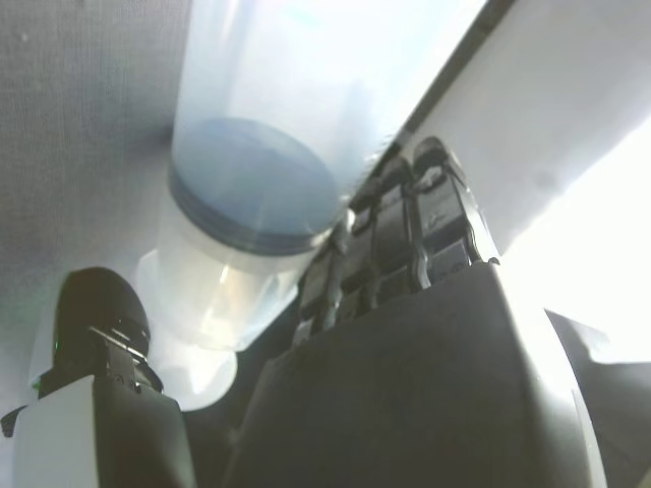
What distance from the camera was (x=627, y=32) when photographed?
372 mm

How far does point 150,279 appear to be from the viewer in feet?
0.546

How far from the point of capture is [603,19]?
1.228ft

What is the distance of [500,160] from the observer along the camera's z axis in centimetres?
51.1

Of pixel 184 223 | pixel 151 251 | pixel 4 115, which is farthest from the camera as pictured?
pixel 151 251

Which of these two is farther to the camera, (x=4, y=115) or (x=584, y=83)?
(x=584, y=83)

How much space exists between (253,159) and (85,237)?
0.267 ft

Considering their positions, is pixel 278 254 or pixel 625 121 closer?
pixel 278 254

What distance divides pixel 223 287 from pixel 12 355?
9.9 cm

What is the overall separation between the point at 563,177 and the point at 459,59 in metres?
0.233

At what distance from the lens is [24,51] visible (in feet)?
0.229

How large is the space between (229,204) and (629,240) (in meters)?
0.652

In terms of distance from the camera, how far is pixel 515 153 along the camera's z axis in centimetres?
49.7

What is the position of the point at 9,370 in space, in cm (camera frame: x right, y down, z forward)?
(-14.9, 5.2, 14.2)

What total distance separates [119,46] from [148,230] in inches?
3.63

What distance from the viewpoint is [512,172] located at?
0.514m

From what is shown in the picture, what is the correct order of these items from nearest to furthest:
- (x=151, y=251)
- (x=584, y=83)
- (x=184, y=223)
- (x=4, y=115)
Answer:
(x=4, y=115) < (x=184, y=223) < (x=151, y=251) < (x=584, y=83)

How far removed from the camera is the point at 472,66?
17.94 inches

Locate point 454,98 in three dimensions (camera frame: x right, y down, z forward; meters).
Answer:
(0.162, -0.230, 0.489)

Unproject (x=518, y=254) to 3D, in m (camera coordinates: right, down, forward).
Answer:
(0.318, 0.003, 0.604)

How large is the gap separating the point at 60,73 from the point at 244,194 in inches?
2.09

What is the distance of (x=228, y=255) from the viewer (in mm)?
119

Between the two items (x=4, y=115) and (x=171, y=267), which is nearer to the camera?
(x=4, y=115)
